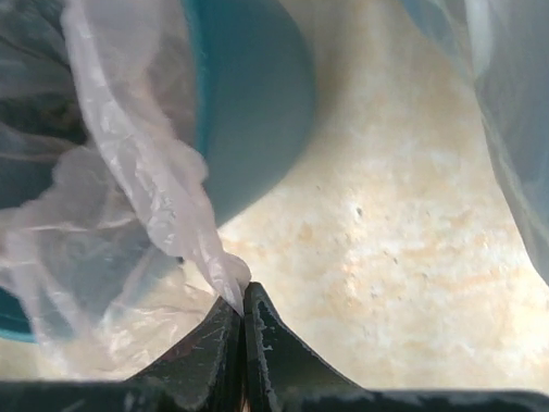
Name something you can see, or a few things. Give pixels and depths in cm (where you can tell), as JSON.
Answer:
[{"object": "bin", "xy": [252, 102], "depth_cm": 23.2}, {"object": "bag", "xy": [123, 155]}]

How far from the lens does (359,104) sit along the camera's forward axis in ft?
1.39

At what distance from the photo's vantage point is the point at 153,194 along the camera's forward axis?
0.16m

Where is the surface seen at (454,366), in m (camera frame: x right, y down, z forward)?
(0.169, 0.151, 0.441)

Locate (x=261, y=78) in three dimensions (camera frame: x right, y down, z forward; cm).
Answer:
(-0.7, -6.4, 24.0)

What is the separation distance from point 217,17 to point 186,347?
0.14 metres

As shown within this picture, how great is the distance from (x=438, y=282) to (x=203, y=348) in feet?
1.25

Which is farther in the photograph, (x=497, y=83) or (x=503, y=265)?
(x=503, y=265)

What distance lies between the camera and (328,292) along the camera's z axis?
46.9 cm

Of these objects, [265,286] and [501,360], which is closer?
[501,360]

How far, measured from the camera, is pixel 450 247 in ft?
1.38

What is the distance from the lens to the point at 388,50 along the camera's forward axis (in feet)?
1.33

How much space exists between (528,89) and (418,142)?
0.28 m

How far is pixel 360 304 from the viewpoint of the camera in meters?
0.46

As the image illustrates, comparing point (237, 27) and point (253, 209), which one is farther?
point (253, 209)

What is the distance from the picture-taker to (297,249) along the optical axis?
47.1 cm

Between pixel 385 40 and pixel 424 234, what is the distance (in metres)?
0.17

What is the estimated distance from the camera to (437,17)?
0.24m
